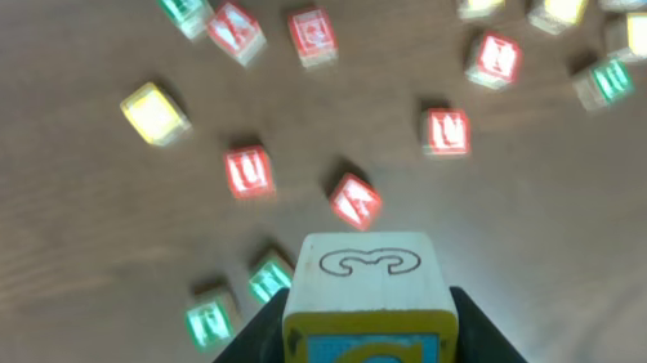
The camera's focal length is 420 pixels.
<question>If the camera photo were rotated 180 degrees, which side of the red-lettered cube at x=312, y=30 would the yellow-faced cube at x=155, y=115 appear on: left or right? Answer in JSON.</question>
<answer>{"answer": "right"}</answer>
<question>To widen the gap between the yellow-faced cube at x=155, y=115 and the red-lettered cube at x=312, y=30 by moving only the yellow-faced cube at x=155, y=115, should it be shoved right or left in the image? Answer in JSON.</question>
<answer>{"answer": "left"}</answer>
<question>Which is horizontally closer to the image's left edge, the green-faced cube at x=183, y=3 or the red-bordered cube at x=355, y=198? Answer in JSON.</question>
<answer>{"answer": "the green-faced cube"}</answer>
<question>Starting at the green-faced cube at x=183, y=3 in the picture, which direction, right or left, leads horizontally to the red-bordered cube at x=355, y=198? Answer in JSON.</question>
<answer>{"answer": "right"}</answer>
